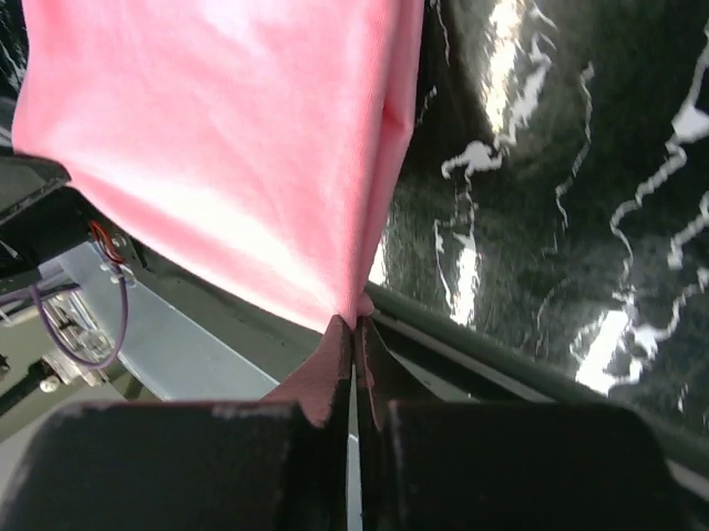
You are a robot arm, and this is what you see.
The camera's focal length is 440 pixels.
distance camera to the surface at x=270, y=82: 156 millimetres.
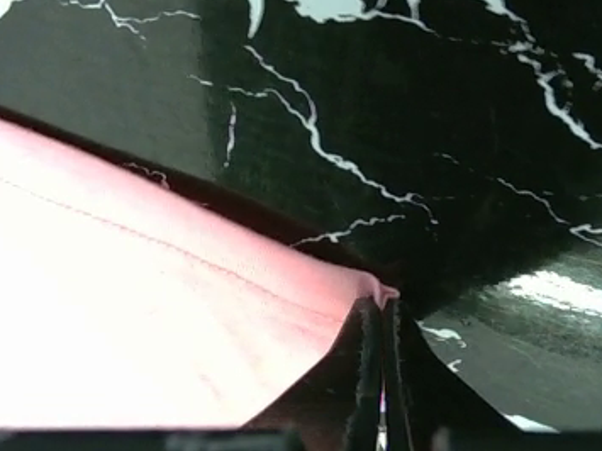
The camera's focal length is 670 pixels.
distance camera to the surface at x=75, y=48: 143 millimetres.
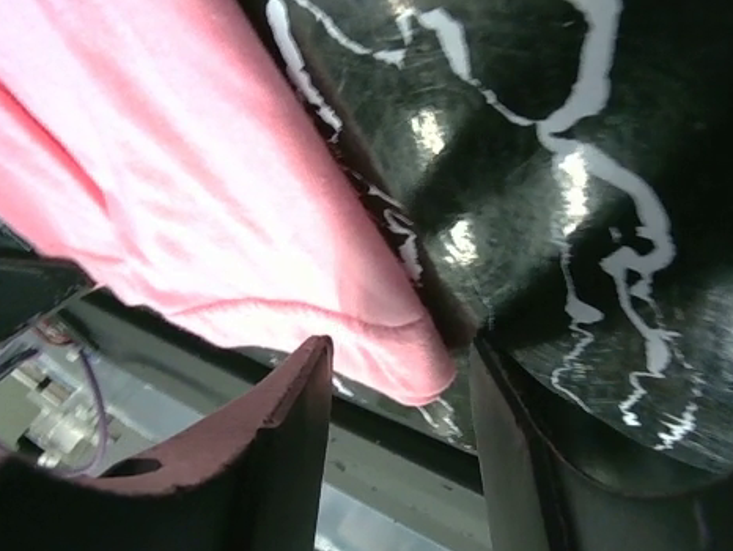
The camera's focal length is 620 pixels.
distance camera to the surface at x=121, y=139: 150 millimetres.
